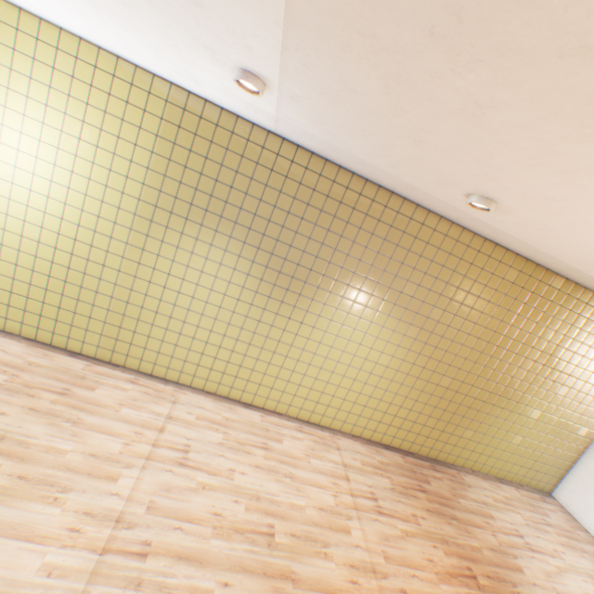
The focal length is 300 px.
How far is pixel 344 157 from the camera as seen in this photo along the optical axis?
3920 mm

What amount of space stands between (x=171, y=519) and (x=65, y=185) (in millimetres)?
4561

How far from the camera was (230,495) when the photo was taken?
12.3 feet

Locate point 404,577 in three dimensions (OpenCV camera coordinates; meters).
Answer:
(1.33, 3.48, 3.68)

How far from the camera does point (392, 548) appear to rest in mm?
3996

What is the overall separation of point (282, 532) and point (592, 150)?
14.8 feet

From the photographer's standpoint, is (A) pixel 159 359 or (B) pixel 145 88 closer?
(B) pixel 145 88

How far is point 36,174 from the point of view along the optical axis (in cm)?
416

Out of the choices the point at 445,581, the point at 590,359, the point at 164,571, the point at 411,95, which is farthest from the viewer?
the point at 590,359

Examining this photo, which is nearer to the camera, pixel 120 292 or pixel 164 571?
pixel 164 571

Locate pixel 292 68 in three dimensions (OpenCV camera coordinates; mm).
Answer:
(-31, -1676, 2176)

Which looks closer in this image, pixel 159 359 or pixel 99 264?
pixel 99 264

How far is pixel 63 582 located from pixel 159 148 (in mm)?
4790

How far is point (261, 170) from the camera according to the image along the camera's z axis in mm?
4410

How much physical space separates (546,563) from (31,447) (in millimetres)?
7729

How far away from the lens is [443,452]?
6363mm

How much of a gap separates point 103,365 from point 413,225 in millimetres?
5631

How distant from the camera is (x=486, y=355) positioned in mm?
5746

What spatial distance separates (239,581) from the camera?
2959 millimetres

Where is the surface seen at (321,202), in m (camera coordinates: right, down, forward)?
(0.38, -1.47, 4.62)

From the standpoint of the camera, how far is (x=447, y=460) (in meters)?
6.45

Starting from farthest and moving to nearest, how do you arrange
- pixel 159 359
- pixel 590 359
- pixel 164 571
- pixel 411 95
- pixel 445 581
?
1. pixel 590 359
2. pixel 159 359
3. pixel 445 581
4. pixel 164 571
5. pixel 411 95

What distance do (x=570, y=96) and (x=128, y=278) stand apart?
517 cm
